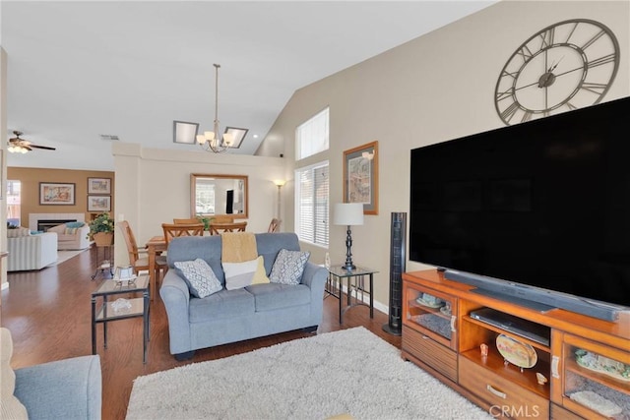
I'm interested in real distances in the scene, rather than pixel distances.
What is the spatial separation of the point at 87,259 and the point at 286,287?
6522mm

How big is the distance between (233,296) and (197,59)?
324 centimetres

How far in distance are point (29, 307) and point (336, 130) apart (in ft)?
15.1

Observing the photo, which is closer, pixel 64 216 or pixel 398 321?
pixel 398 321

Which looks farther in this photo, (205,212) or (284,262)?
(205,212)

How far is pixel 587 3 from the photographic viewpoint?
5.86 ft

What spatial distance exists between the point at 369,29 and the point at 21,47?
174 inches

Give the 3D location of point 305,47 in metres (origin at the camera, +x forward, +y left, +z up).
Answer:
(3.49, 0.11, 1.95)

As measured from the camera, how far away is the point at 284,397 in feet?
6.32

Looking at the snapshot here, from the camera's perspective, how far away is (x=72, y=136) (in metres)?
7.12

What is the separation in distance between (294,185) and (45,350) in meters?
4.39

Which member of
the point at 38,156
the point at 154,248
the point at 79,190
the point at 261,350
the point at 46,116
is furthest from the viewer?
the point at 79,190

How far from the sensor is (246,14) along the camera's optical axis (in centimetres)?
285

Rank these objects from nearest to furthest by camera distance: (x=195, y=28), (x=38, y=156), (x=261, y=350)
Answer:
(x=261, y=350) < (x=195, y=28) < (x=38, y=156)

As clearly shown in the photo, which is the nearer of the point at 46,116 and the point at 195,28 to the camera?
the point at 195,28

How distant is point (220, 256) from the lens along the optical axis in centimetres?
313

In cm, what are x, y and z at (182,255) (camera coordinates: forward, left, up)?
(294, 134, -46)

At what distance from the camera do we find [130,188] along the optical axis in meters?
5.41

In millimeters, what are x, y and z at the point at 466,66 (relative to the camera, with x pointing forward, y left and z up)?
(2523, -1310, 1246)

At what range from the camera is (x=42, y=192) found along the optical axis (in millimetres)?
10258

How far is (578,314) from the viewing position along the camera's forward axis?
150cm

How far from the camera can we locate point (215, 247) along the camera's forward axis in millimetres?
3127

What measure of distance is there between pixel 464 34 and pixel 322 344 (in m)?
3.02
